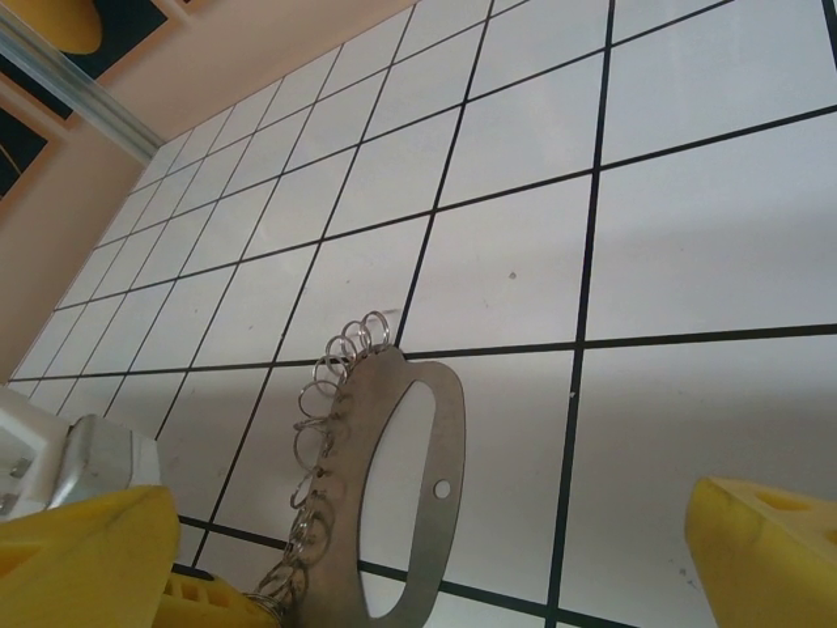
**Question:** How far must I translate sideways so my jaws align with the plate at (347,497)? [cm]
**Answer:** left 3.6 cm

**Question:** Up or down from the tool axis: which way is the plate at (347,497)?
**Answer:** down

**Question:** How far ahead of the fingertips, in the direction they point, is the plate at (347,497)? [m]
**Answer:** 0.111 m

